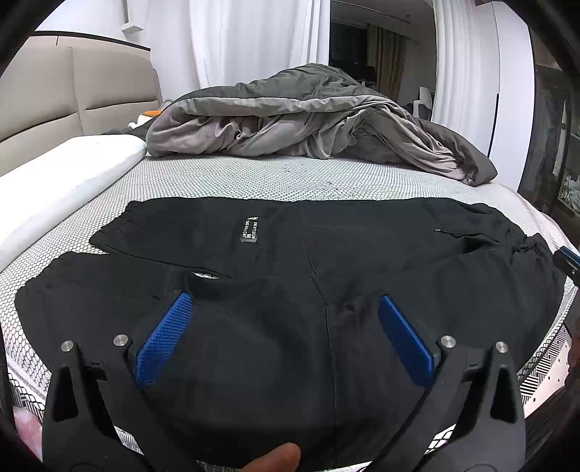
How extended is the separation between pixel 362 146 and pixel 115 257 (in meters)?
0.83

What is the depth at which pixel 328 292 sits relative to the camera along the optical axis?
0.806ft

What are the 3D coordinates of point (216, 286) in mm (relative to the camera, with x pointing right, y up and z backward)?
(-78, -63, -239)

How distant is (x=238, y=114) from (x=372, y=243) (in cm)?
57.7

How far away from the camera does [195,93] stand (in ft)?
1.98

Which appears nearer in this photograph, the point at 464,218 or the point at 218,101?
the point at 464,218

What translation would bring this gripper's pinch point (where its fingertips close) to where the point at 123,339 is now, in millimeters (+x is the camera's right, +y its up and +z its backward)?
(-66, -9, 66)

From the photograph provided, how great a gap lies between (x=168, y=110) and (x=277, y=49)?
156.0 centimetres

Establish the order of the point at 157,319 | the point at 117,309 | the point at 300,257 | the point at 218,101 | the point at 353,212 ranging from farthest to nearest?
the point at 218,101, the point at 353,212, the point at 300,257, the point at 117,309, the point at 157,319

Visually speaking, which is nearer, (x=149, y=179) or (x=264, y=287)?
(x=264, y=287)

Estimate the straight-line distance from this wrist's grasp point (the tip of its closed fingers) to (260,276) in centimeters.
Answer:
13.6

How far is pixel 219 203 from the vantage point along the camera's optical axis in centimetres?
41.0

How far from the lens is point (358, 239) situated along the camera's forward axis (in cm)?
34.3

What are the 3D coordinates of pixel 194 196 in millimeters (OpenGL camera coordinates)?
(-199, 75, -456)

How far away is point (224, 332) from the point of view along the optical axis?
0.634ft

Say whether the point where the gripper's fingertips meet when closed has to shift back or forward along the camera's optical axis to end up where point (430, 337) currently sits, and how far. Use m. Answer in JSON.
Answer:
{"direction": "back", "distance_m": 0.060}

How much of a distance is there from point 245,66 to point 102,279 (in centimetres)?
207.2

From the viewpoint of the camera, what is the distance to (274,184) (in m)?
0.54

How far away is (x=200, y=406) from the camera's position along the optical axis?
12.4cm

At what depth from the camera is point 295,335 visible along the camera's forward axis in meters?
0.20

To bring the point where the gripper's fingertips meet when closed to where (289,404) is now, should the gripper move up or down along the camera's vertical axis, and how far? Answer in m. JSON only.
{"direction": "down", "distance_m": 0.101}

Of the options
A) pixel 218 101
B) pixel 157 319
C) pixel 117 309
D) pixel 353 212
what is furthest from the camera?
pixel 218 101

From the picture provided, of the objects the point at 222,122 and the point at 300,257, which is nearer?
the point at 300,257

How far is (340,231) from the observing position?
1.172 feet

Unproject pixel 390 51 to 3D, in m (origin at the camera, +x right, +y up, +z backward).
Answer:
(2.185, 3.719, -3.133)

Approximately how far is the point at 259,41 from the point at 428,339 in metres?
2.28

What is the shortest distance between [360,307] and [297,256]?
0.11 meters
